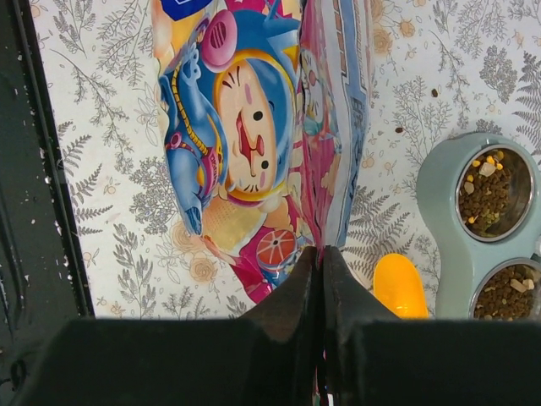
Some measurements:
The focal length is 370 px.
<question>Test item: indicate whether the mint-green double feeder is located left or right of the gripper.</question>
<answer>Right.</answer>
<question>Test item: indicate whether the scoop is located left or right of the gripper.</question>
<answer>Right.</answer>
